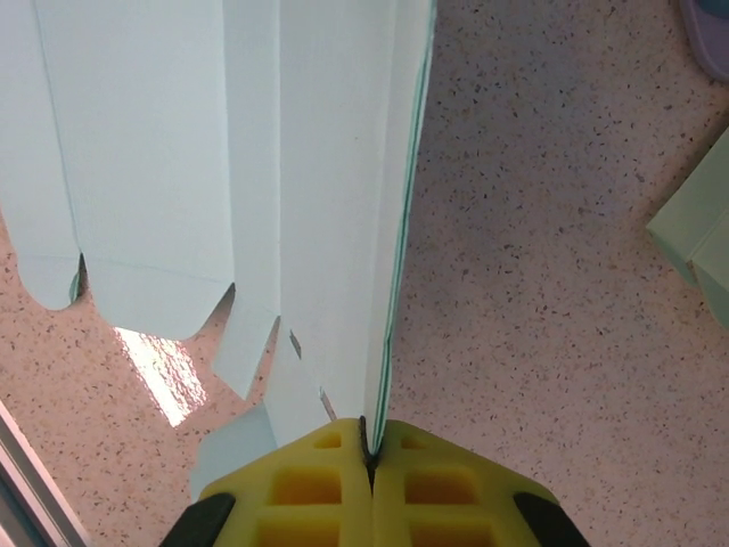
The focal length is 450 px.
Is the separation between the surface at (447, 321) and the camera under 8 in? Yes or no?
no
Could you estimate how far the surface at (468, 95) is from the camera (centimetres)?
26.9 cm
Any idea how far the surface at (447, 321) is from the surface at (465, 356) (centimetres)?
2.6 cm
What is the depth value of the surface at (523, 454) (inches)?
11.8 in
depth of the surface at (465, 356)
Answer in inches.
11.3 in
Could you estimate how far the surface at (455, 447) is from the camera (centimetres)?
7.6 cm
